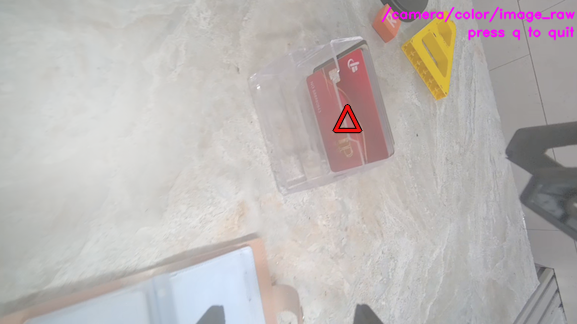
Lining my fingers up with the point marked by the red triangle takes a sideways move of 5.1 centimetres right.
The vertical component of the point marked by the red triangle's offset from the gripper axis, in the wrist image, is 2.9 centimetres up.
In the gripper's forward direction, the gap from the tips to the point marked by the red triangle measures 15.1 centimetres.
